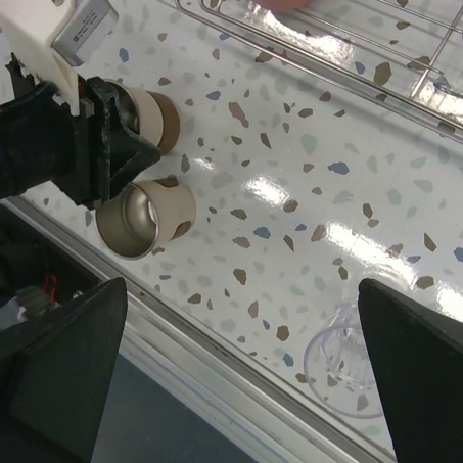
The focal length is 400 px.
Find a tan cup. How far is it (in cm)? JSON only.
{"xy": [145, 218], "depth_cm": 44.4}
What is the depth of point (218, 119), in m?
0.416
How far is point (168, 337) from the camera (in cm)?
50.2
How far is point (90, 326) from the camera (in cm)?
11.4
